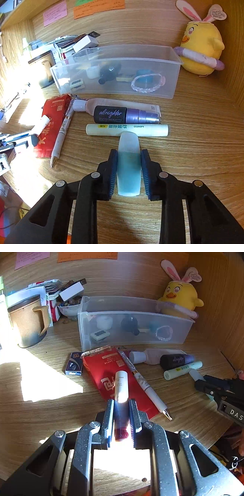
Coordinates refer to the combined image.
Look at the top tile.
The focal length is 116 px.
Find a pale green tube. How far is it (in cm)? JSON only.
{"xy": [126, 129], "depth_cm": 14.1}
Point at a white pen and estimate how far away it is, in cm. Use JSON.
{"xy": [62, 135], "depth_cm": 15.1}
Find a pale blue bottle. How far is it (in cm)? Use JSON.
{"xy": [129, 169], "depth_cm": 10.1}
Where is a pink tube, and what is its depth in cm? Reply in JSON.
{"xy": [123, 103], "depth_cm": 18.3}
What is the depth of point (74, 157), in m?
0.135
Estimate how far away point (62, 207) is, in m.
0.046
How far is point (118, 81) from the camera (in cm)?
19.9
